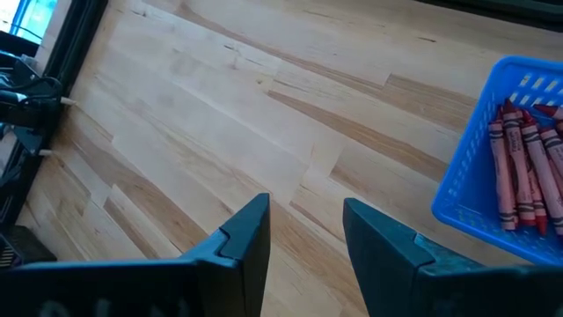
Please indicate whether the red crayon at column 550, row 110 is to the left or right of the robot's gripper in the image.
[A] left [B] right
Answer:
B
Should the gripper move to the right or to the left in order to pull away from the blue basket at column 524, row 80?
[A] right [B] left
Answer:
B
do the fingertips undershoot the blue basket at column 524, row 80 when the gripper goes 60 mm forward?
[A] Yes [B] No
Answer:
A
